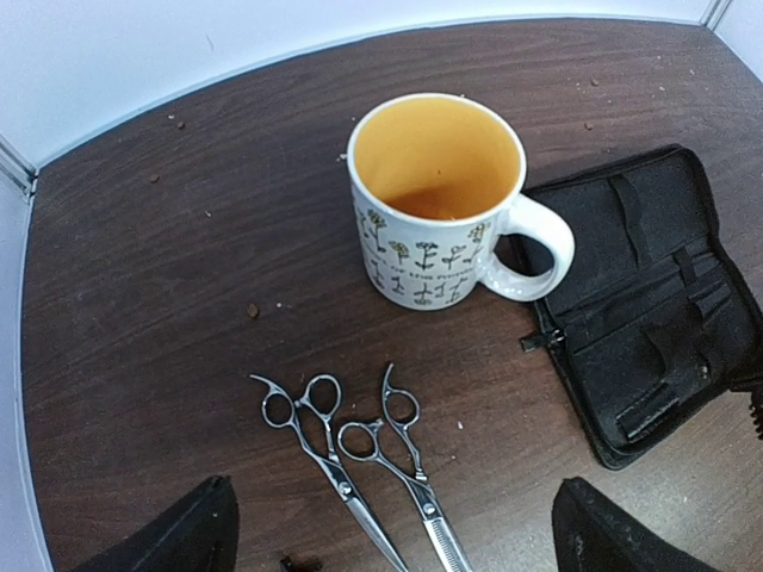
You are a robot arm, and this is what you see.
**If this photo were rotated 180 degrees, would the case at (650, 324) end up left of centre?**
yes

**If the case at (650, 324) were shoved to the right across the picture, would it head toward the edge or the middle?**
the edge

